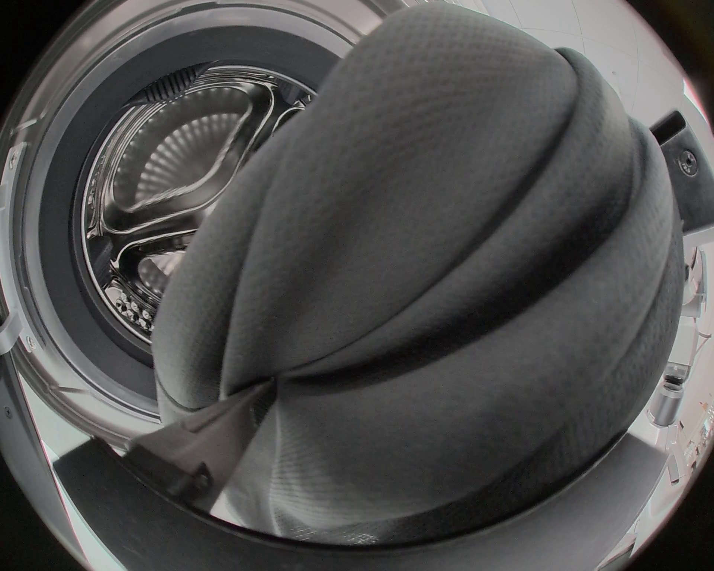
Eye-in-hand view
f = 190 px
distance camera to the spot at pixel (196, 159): 0.236m
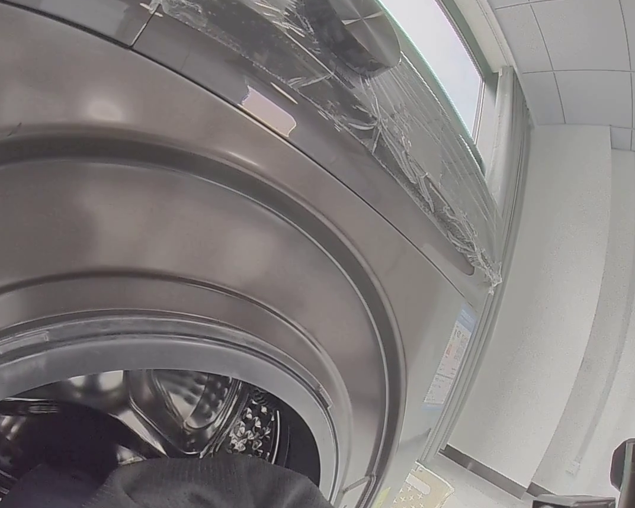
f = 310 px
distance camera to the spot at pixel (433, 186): 0.200m
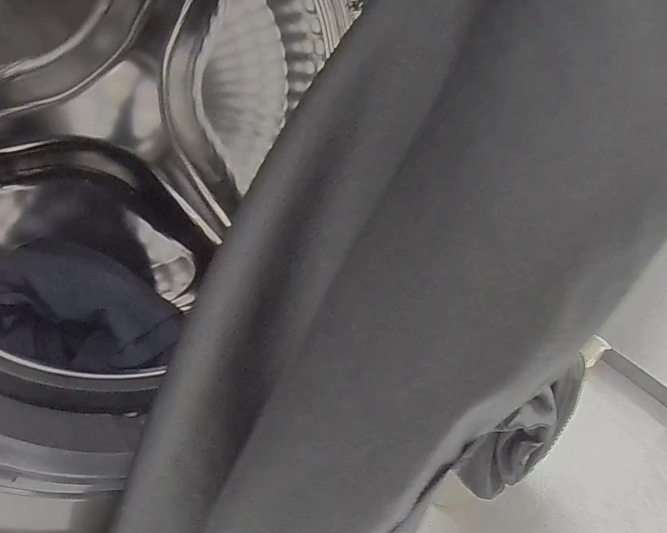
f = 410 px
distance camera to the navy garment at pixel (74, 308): 0.257m
